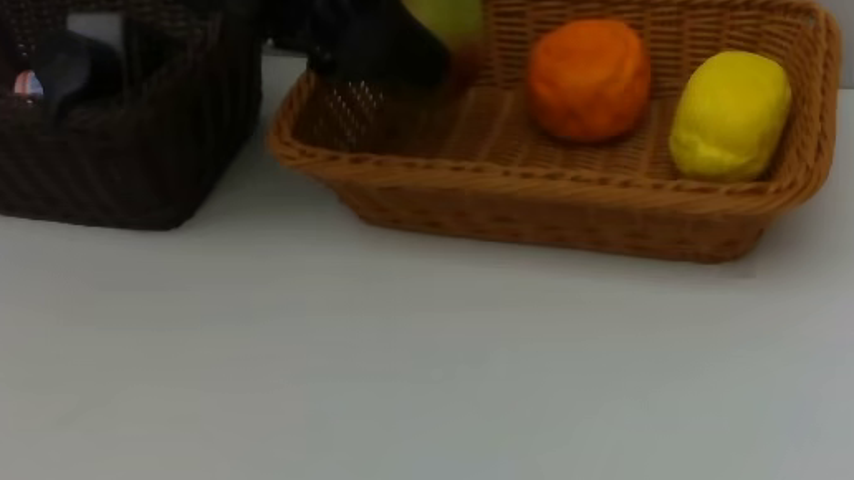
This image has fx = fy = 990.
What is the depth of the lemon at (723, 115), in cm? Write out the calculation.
Real span ≈ 5.6 cm
Edge pixels: (679, 104), (782, 130)
Span in pixels = √((782 − 679)² + (130 − 104)²) = 106 px
Depth = focal length × real span ÷ span in pixels = 990 × 5.6 ÷ 106 = 52.3 cm
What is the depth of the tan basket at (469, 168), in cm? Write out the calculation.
Real span ≈ 29.6 cm
Edge pixels: (284, 104), (832, 134)
Span in pixels = √((832 − 284)² + (134 − 104)²) = 549 px
Depth = focal length × real span ÷ span in pixels = 990 × 29.6 ÷ 549 = 53.4 cm
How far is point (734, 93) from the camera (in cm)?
52.9
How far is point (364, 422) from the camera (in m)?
0.493
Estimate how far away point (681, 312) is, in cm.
52.5
